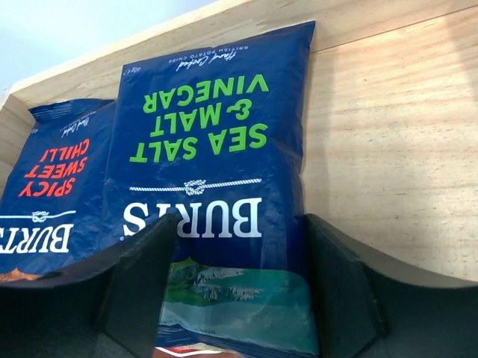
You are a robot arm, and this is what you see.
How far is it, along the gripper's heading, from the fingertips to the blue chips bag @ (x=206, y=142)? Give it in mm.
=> 33
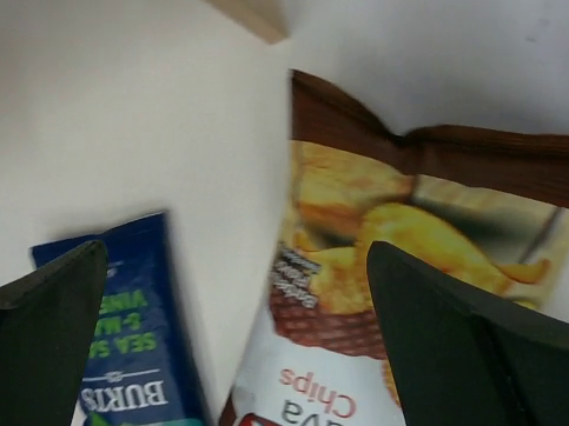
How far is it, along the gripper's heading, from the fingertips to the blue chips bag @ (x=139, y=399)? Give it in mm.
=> 25
